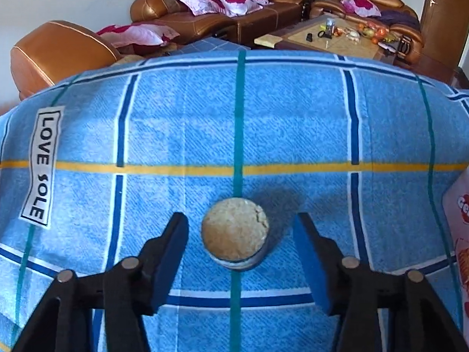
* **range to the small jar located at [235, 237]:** 10.4 centimeters.
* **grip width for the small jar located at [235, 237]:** 3.2 centimeters.
